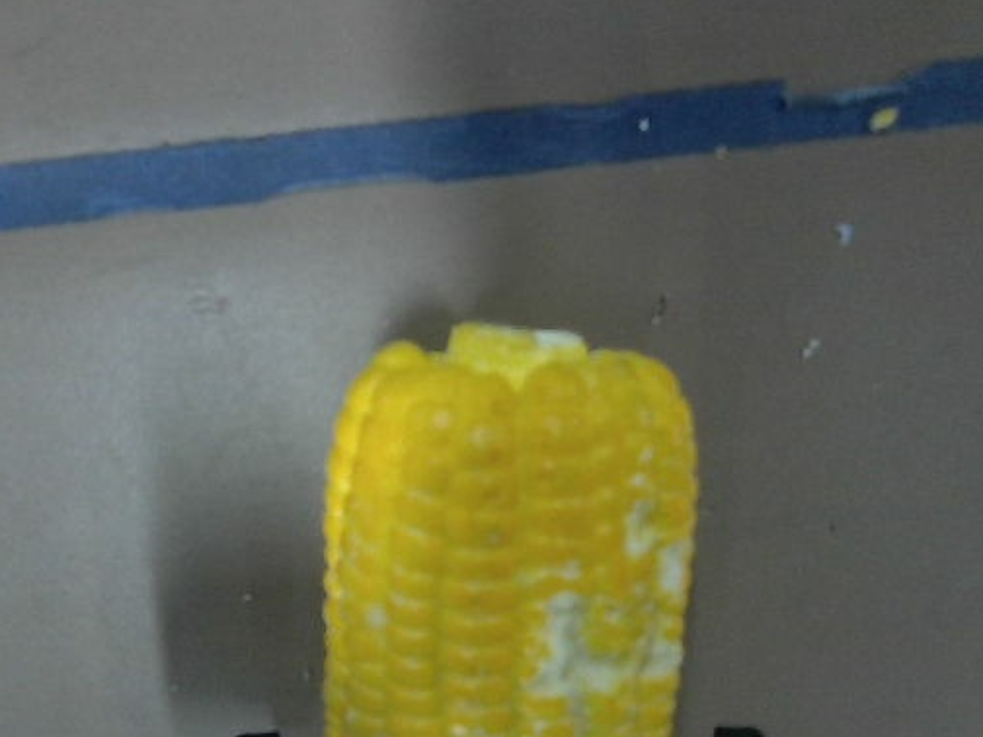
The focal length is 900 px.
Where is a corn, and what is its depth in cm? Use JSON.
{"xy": [510, 490], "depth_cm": 11.1}
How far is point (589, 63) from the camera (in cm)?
13.9
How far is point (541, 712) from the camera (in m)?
0.11
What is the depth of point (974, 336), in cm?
15.1
